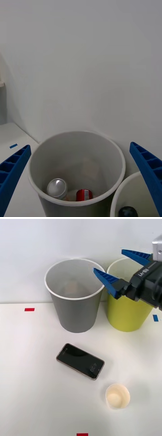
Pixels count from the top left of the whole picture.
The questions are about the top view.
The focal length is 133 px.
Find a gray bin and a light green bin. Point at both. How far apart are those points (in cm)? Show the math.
Gray bin: at (77, 160), depth ≈ 40.2 cm
Light green bin: at (134, 190), depth ≈ 23.9 cm
Offset in the image plane ≈ 10.8 cm
Depth offset = 40.2 - 23.9 = 16.3 cm
Straight-line distance = sqrt(offset in the image plane^2 + depth offset^2) = sqrt(10.8^2 + 16.3^2) = 19.6 cm
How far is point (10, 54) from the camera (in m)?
0.633
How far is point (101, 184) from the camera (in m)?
0.376
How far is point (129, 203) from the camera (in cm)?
23.1
